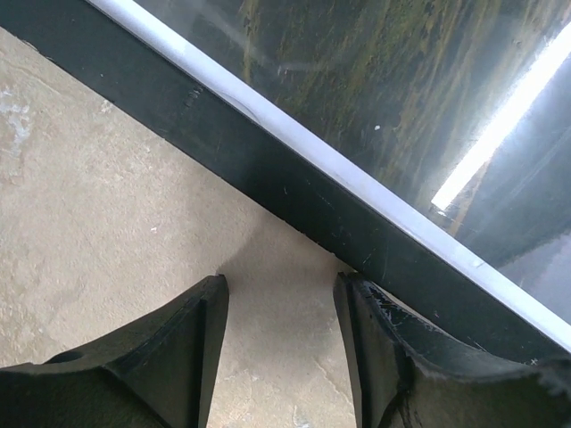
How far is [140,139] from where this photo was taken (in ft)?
0.449

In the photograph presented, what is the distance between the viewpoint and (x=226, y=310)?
14.6 cm

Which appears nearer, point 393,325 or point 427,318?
point 393,325

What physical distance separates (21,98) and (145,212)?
5.5cm

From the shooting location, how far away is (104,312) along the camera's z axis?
0.156 meters

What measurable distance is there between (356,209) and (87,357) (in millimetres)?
86

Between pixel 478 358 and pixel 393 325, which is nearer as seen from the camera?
pixel 478 358

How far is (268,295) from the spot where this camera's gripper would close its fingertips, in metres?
0.010

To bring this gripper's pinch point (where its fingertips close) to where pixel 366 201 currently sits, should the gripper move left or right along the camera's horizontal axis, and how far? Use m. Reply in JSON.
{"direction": "right", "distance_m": 0.028}

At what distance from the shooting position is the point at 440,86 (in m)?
0.120

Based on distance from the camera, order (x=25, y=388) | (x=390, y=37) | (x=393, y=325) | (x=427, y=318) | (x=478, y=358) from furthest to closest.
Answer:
(x=427, y=318), (x=390, y=37), (x=393, y=325), (x=478, y=358), (x=25, y=388)

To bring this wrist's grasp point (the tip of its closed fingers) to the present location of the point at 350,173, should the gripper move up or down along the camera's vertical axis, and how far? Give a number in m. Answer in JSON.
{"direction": "up", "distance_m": 0.040}

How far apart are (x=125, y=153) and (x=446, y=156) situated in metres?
0.111

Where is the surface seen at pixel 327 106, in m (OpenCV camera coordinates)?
(0.014, -0.035, 0.124)

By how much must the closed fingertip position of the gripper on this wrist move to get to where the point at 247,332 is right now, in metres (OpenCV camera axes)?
(-0.015, 0.022, 0.008)

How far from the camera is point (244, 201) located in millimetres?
141

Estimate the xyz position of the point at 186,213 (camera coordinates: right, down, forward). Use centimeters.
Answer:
(-3.6, 0.0, 14.4)

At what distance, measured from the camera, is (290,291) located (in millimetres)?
151

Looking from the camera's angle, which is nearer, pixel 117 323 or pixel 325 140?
pixel 325 140

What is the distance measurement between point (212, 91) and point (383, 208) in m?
0.068

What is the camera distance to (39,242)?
14.9 cm

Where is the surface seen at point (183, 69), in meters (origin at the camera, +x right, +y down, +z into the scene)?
(-0.032, -0.045, 0.121)

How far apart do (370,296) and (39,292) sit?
129 millimetres

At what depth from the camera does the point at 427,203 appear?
131 millimetres

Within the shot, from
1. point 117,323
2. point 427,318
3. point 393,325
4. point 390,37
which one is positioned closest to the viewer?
point 393,325

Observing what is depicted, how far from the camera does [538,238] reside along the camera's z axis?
0.132m

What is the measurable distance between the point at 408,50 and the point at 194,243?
10.0 centimetres
